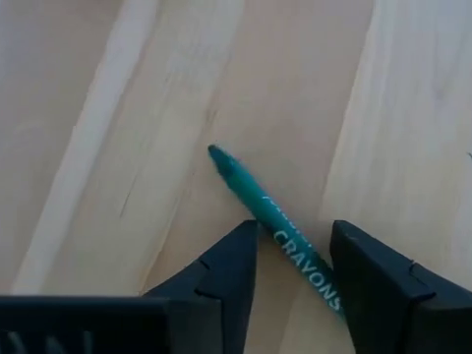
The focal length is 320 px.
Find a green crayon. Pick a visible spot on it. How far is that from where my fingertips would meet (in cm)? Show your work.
Where the fingertips would meet: pixel (297, 235), depth ~ 11.0 cm
Green crayon: pixel (274, 225), depth ~ 9.5 cm
Forward = object depth - fingertip depth = 9.5 - 11.0 = -1.5 cm
Right of the fingertips ~ -0.8 cm
Down from the fingertips ~ -0.5 cm
Distance = sqrt(forward**2 + right**2 + down**2) = sqrt((-1.5)**2 + (-0.8)**2 + (-0.5)**2) = 1.8 cm
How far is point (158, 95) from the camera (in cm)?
10.2
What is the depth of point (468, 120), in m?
0.100
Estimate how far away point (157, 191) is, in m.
0.099
